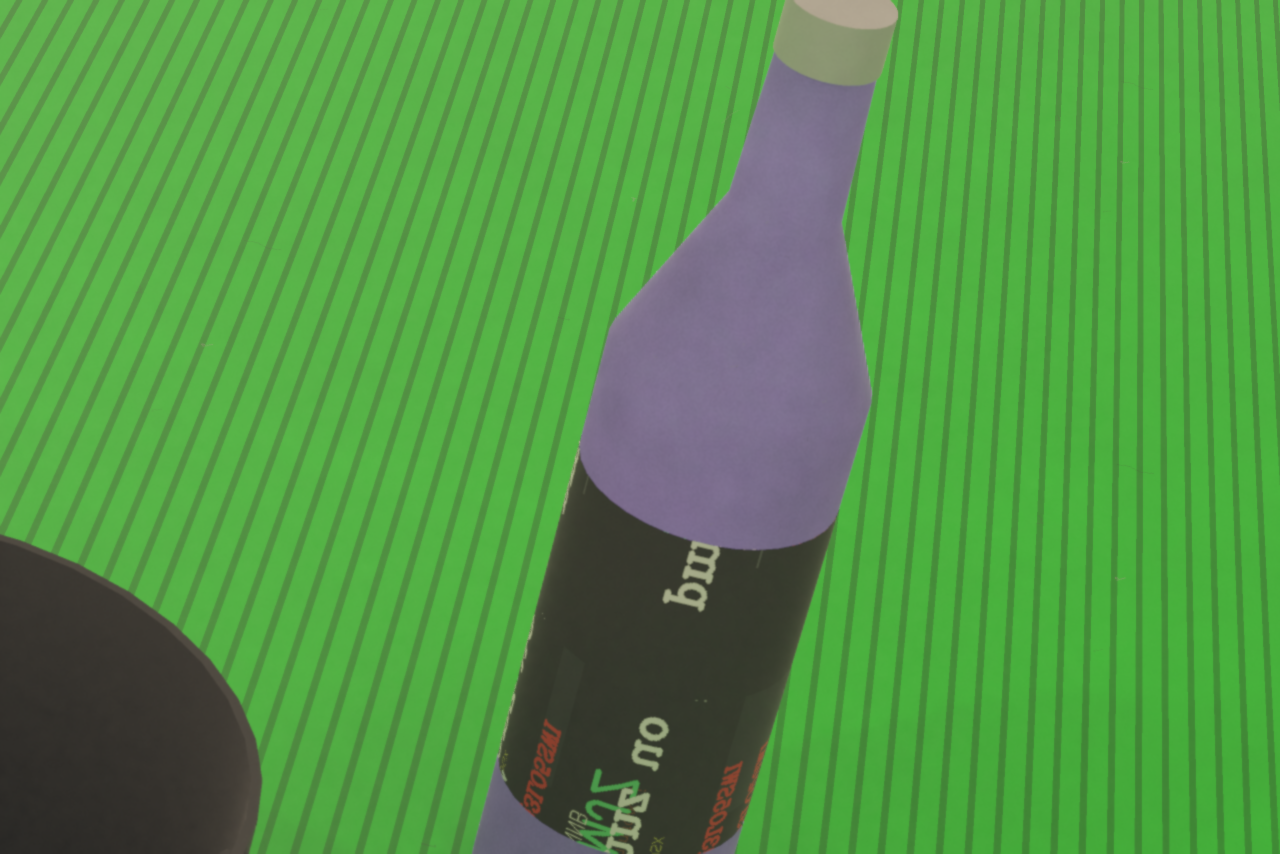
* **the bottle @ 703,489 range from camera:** 3.7 ft
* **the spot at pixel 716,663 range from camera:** 3.8 ft
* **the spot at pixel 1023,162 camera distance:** 5.7 ft
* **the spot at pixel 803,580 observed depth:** 3.8 ft
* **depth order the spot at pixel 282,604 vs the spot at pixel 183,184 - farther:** the spot at pixel 183,184
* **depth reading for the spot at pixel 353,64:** 5.5 ft
